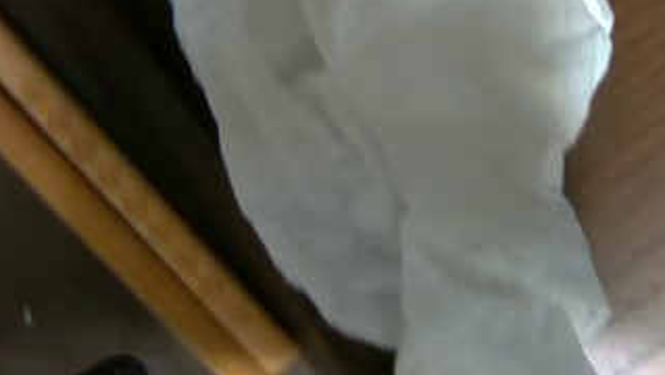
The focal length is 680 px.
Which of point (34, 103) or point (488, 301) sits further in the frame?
point (34, 103)

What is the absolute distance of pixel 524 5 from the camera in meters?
0.107

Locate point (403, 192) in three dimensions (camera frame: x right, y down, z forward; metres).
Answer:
(0.012, 0.001, 0.112)

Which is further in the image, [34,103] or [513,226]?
[34,103]

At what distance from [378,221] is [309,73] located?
0.027 m

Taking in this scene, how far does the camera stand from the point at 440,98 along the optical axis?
0.109 metres

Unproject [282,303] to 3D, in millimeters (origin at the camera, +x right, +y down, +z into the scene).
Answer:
(-9, 23, 139)

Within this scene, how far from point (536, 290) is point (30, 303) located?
10.0 centimetres

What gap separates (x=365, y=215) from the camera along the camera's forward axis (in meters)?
0.116

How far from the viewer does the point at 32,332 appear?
0.487 feet

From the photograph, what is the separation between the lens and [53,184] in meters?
0.139

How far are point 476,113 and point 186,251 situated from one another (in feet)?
0.203

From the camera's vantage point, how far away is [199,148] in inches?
5.55

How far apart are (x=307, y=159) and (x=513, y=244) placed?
0.125 ft

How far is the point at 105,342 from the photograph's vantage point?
0.481 feet

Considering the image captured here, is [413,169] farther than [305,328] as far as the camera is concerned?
No

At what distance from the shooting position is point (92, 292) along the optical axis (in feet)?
0.480

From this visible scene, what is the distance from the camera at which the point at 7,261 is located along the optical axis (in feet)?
0.487

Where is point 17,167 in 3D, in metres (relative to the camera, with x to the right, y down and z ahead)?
(-0.058, -0.004, 0.139)

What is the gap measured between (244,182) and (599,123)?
0.232 ft
